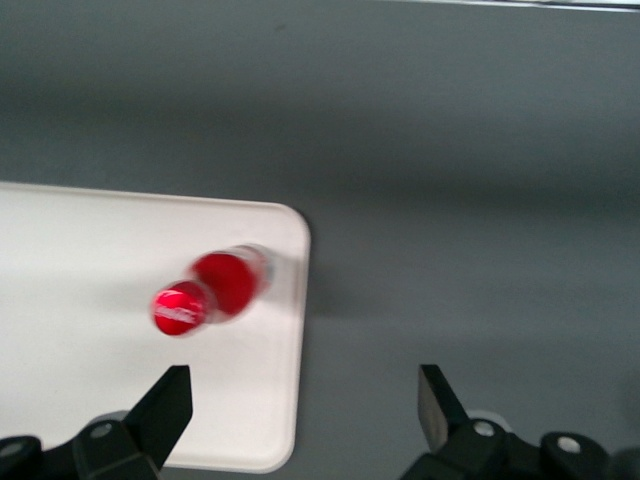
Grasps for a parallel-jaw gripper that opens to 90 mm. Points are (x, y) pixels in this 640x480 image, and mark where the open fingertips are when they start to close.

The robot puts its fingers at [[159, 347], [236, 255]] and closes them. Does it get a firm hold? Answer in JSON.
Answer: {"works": true}

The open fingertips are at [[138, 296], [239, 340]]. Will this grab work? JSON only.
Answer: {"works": true}

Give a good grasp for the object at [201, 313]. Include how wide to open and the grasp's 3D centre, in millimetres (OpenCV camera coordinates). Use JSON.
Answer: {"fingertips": [[187, 258], [232, 332]], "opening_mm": 58, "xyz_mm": [-77, 37, 260]}

